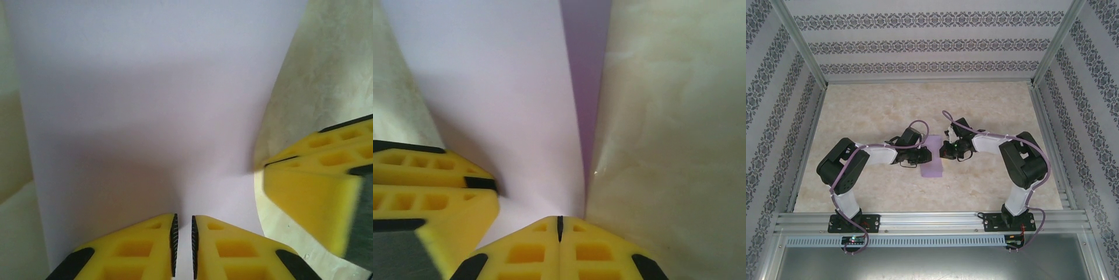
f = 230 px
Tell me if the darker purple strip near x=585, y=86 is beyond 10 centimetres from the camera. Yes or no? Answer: no
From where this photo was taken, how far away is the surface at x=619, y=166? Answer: 8.1 centimetres
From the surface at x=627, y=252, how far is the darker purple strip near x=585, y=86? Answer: 5.4 centimetres
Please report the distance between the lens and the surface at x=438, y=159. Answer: 12.4 centimetres
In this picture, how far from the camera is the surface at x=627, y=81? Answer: 7.1 centimetres
